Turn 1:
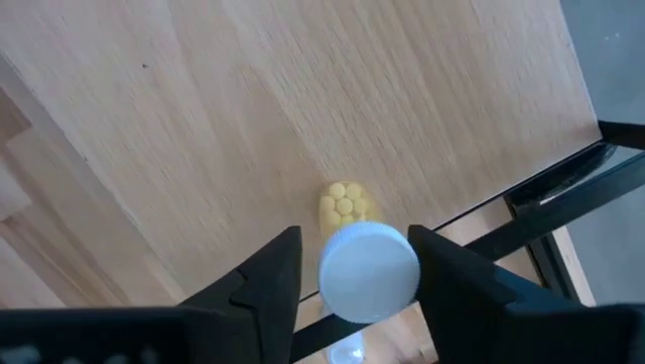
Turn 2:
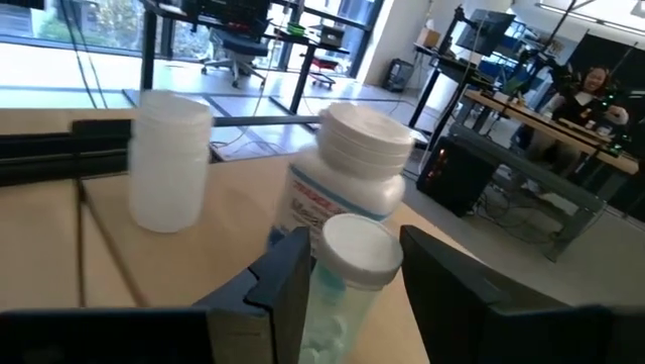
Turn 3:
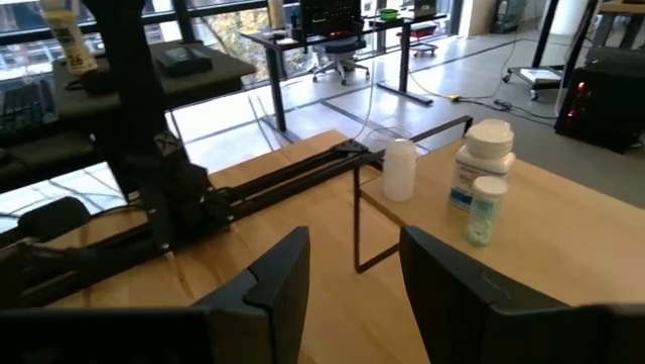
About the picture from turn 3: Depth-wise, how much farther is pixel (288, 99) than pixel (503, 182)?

3.105 metres

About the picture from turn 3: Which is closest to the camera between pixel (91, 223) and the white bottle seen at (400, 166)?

the white bottle seen at (400, 166)

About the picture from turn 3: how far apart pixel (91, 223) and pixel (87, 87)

0.422 metres

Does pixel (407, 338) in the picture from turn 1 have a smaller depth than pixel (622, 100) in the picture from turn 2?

yes

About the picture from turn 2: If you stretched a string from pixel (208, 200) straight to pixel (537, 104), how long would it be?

3.454 metres

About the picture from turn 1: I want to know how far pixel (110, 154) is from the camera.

0.131 metres

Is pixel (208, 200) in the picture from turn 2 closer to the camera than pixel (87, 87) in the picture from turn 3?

yes

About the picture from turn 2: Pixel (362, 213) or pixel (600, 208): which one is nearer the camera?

pixel (362, 213)

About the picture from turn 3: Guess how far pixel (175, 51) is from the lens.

0.990 metres

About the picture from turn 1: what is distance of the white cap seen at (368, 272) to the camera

0.083 metres

